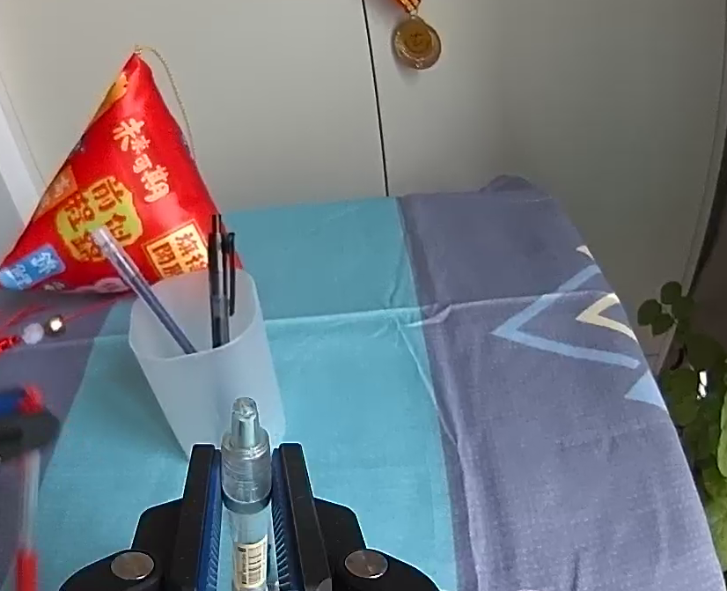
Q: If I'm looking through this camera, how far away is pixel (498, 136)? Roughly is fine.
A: 70 centimeters
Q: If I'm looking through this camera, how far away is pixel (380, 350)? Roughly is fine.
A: 37 centimeters
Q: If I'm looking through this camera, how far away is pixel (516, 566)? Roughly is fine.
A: 24 centimeters
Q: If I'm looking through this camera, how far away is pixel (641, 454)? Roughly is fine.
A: 28 centimeters
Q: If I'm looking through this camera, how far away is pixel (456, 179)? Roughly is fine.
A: 74 centimeters
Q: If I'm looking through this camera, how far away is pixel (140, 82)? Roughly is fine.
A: 38 centimeters
